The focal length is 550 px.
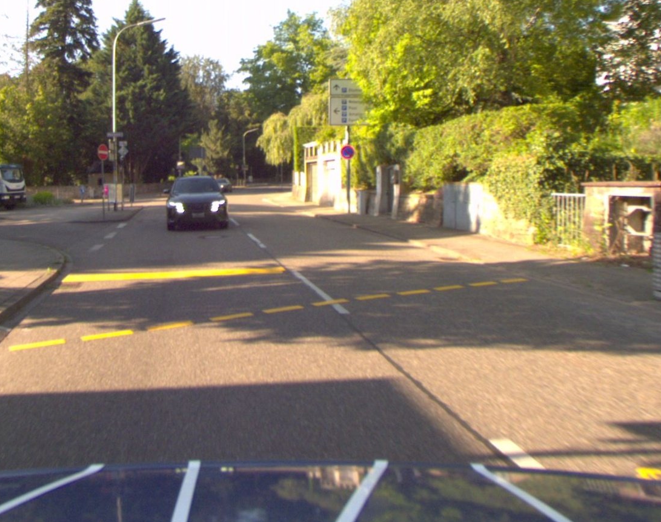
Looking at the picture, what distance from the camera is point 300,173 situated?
35.4m

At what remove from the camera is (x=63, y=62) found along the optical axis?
47.6 m

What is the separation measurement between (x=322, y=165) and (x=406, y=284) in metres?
21.1

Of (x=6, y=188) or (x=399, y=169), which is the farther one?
(x=6, y=188)

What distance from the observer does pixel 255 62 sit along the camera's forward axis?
5633 centimetres

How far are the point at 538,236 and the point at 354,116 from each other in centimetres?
1194

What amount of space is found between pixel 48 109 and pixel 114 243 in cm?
3600

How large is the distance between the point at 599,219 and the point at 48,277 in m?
9.57

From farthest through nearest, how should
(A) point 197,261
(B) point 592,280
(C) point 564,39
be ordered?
(C) point 564,39
(A) point 197,261
(B) point 592,280

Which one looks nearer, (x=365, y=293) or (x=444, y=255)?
(x=365, y=293)

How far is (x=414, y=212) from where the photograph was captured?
18.5 metres

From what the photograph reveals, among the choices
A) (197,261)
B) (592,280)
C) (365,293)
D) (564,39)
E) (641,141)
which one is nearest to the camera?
(365,293)

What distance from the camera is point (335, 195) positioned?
95.6 ft

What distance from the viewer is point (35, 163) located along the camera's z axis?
150 feet

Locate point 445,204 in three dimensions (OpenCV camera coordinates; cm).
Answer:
(301, -164, 1670)

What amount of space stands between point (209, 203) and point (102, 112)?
33791 mm

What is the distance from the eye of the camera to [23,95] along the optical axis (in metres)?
40.4

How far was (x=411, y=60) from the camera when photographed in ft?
50.0

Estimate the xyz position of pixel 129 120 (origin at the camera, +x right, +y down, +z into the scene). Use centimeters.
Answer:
(-1735, -1199, 4410)

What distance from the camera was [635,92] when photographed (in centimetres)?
1759

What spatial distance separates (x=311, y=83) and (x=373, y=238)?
4363 cm

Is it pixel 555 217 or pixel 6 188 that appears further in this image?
pixel 6 188

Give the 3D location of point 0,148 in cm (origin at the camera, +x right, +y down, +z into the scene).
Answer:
(-2734, -908, 4020)
